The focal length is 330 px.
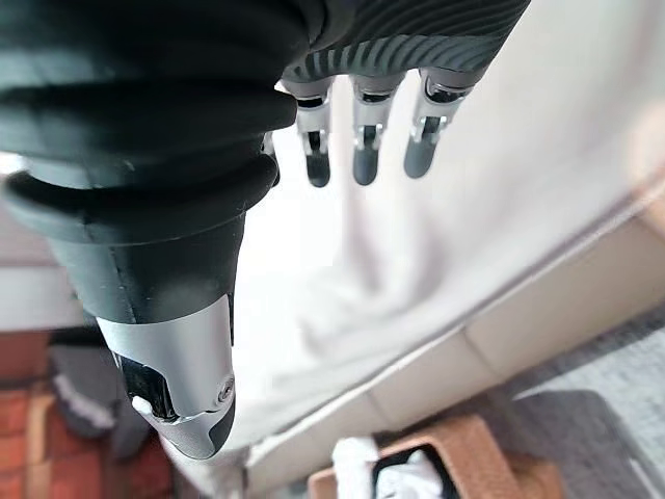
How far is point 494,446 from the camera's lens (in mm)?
500

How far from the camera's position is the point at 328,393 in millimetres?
552

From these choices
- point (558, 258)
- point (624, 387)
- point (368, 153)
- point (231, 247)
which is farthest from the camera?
point (624, 387)

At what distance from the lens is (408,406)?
20.37 inches

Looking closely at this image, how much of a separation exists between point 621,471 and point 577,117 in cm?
56.1

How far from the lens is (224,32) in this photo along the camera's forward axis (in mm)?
48

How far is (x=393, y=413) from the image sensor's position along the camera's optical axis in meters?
0.539

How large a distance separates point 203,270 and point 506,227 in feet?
1.010

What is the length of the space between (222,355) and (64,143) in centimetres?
5.1

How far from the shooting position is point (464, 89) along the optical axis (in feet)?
0.392

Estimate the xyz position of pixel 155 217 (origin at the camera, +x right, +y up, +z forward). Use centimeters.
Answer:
(-2.6, 0.7, 5.2)

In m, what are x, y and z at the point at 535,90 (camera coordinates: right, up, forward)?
(0.155, 0.124, 0.237)

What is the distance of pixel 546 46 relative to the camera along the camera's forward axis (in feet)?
0.741

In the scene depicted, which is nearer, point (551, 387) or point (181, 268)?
point (181, 268)

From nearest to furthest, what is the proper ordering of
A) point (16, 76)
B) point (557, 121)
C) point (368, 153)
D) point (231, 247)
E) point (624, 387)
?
point (16, 76), point (231, 247), point (368, 153), point (557, 121), point (624, 387)

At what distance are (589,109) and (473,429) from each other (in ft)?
1.481

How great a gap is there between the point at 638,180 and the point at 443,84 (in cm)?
26.1

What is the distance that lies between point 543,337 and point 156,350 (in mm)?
432

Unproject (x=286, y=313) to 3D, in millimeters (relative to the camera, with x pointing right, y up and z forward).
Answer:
(-45, -68, 439)

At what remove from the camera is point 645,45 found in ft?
0.674

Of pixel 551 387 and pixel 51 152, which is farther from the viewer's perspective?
pixel 551 387

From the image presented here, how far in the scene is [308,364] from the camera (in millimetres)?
480

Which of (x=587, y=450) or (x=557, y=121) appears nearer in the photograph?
(x=557, y=121)
